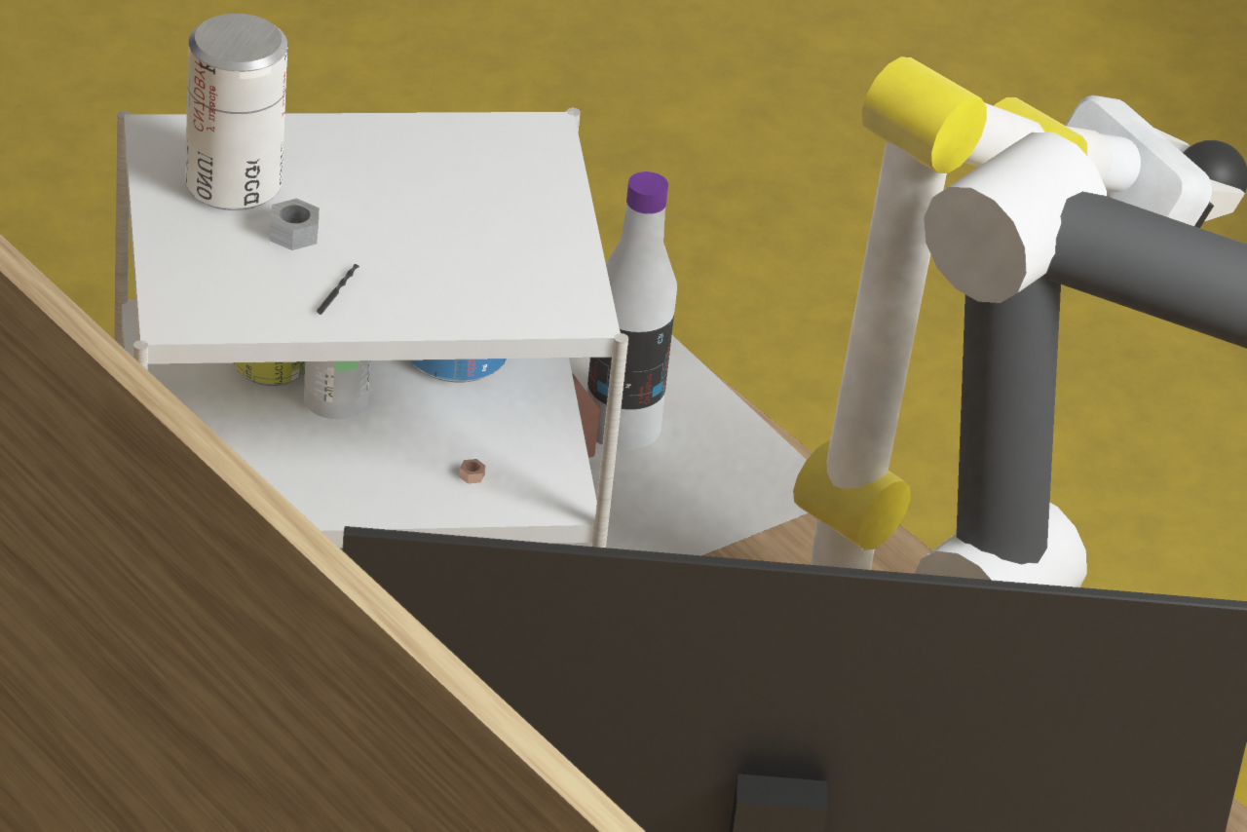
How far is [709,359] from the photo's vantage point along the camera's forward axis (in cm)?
461.6

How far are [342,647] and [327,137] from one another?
67.7 centimetres

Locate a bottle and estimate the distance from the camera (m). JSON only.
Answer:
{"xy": [639, 316], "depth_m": 3.239}

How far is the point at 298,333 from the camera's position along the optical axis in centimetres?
284.4

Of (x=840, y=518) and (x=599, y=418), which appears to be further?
(x=599, y=418)

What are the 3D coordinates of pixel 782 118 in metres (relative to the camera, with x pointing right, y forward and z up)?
(0.183, 4.980, 0.343)

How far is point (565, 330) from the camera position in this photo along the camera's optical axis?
287.1 centimetres

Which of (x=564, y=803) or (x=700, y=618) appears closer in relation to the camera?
(x=564, y=803)

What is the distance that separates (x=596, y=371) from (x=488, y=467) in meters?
0.297

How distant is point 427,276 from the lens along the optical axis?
290.5cm

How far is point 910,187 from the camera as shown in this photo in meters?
2.906

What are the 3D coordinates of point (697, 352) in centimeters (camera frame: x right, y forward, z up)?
(7.9, 462.5, 6.8)

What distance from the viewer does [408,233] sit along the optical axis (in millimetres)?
2940

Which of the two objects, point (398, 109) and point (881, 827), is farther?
point (398, 109)

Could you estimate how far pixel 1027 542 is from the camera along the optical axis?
292.3 centimetres

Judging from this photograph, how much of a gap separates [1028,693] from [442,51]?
2542 mm

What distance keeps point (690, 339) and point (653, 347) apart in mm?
1380

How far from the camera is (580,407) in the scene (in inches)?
129.21
